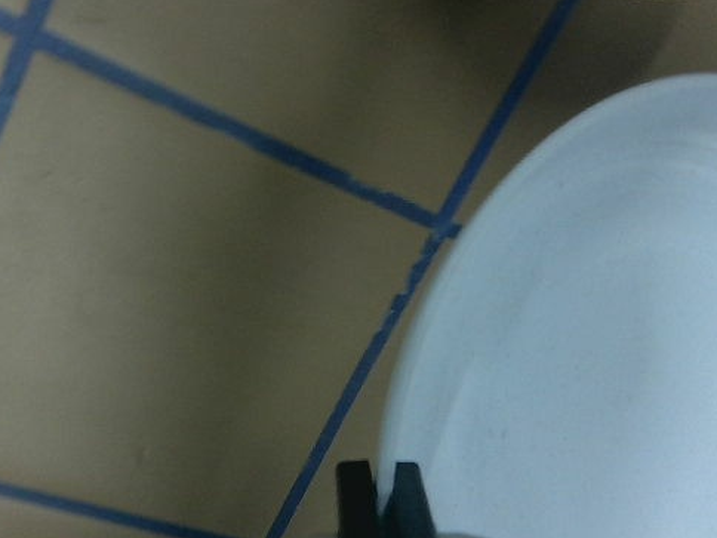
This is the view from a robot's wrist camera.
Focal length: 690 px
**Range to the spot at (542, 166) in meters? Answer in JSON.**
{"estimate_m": 0.205}

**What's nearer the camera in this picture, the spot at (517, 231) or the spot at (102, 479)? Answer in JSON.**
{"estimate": "spot at (517, 231)"}

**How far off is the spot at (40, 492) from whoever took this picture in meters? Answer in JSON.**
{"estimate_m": 0.397}

